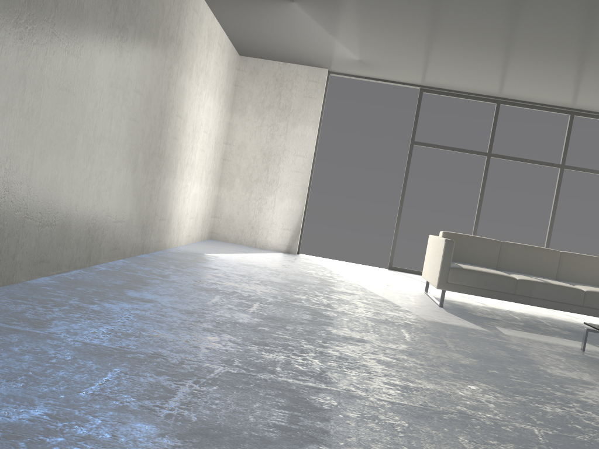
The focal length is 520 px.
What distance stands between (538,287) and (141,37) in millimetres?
3774

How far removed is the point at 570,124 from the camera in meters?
6.81

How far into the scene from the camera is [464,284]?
4.46m

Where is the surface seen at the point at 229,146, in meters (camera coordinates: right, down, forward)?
(-0.94, -1.05, 6.98)

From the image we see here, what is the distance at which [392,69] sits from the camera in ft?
20.9

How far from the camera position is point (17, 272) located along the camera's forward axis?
2.79m

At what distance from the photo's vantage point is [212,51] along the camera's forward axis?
5.67m

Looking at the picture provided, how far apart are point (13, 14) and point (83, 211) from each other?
4.38ft

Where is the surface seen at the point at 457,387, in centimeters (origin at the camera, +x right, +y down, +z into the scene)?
(69, 72, 227)

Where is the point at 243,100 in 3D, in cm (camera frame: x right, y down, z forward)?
(-75, -167, 695)

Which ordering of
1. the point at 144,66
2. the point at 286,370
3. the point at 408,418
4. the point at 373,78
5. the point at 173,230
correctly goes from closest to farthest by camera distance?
the point at 408,418
the point at 286,370
the point at 144,66
the point at 173,230
the point at 373,78

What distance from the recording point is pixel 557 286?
4.41 m

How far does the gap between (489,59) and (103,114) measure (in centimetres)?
398

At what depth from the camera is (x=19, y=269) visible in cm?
280

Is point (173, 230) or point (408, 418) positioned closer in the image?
point (408, 418)

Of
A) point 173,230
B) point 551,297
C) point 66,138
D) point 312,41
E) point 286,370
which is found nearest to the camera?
point 286,370

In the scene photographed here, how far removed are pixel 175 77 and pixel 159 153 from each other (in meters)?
0.71

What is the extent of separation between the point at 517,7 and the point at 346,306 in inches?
107

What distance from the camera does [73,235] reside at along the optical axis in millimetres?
3331

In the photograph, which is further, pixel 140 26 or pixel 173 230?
pixel 173 230

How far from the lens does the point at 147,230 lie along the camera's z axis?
182 inches

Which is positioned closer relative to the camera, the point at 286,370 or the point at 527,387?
the point at 286,370

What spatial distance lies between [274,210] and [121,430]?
18.5 feet
